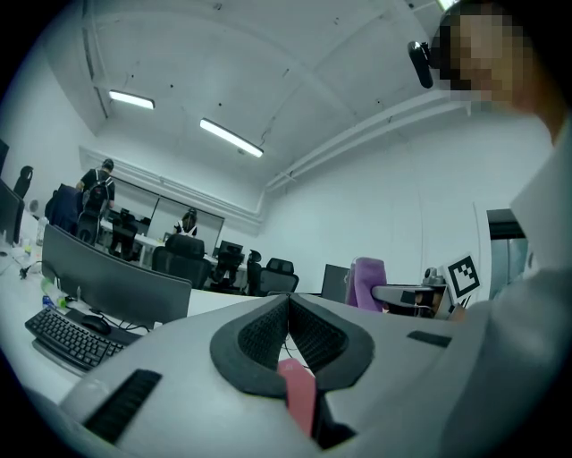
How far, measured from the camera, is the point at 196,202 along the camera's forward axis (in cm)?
290.8

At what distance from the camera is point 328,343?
0.201 feet

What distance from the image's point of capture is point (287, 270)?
1.715 m

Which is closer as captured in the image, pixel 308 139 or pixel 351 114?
pixel 351 114

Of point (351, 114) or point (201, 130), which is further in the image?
point (201, 130)

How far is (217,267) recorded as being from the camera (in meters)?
2.503

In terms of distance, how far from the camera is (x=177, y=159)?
7.997 feet

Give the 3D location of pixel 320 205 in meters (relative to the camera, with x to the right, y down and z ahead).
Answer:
(0.543, -0.383, 2.168)

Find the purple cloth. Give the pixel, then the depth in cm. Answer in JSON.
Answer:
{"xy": [366, 284], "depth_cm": 21.4}

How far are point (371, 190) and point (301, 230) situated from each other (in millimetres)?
1270

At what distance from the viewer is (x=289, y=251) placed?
8.020ft

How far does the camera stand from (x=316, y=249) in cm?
193.5

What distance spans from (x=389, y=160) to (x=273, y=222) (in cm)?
262.4

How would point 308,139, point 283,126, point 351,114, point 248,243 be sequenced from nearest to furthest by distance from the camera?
point 351,114 < point 283,126 < point 308,139 < point 248,243

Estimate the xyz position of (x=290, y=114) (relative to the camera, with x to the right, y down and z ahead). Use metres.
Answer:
(0.045, -1.929, 1.895)

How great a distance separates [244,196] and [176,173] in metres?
1.729

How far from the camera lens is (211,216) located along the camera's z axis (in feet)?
10.784

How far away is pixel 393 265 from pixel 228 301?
4.878ft
